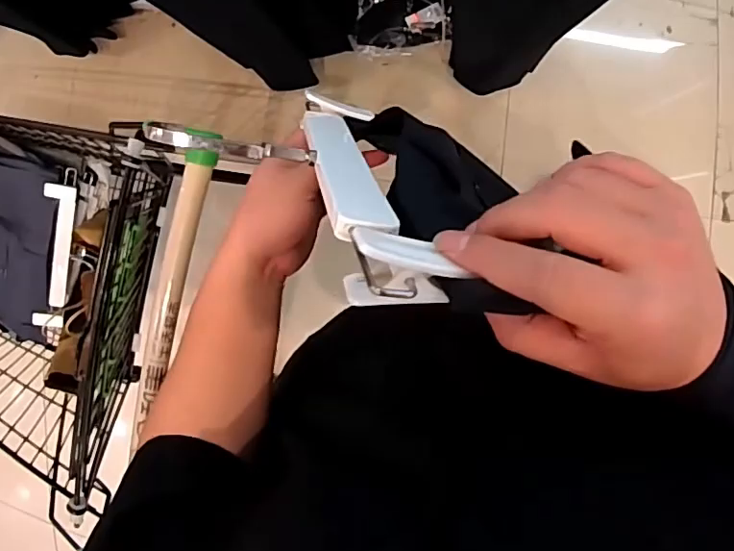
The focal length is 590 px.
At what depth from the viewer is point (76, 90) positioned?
1.53 metres

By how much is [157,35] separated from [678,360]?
5.510 feet

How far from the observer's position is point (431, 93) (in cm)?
144.9

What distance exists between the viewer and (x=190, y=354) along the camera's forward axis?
1.403 feet

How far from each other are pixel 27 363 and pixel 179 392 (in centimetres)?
75.1

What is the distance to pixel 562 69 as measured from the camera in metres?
1.43

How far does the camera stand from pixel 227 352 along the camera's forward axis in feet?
1.42

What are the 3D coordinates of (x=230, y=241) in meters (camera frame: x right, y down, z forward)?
(-0.100, -0.023, 0.429)

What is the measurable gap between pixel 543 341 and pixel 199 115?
139.9cm

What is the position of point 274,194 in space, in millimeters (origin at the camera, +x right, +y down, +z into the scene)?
(-70, -60, 442)

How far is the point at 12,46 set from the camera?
1.53m

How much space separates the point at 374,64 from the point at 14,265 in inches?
38.95

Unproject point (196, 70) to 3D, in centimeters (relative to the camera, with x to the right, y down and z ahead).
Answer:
(-48.2, -54.6, 152.1)

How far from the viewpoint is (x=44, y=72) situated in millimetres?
1514

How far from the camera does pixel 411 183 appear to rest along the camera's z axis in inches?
13.94

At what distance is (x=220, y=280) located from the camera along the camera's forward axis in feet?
1.40
